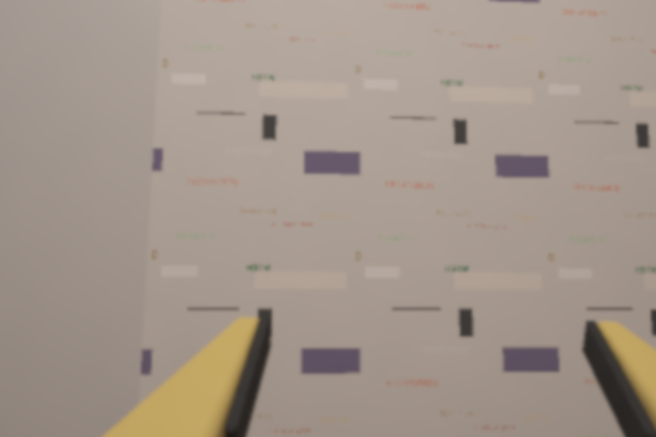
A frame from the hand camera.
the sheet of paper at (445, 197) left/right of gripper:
right
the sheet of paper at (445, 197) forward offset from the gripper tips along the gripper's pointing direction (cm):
10.5
